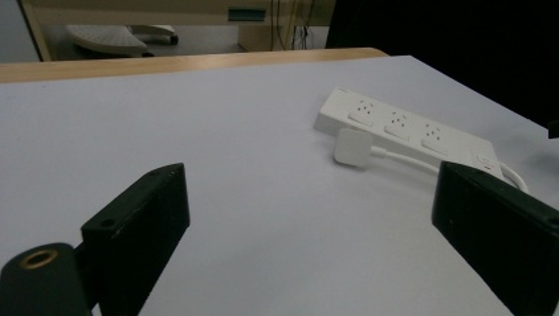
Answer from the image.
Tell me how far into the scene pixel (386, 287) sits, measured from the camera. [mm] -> 211mm.
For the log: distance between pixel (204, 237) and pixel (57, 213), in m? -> Close to 0.107m.
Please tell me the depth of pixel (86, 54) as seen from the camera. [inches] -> 63.4in.
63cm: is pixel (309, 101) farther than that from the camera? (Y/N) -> N
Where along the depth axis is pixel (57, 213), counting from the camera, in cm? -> Around 20.7cm.
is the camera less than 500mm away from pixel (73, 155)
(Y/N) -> Y
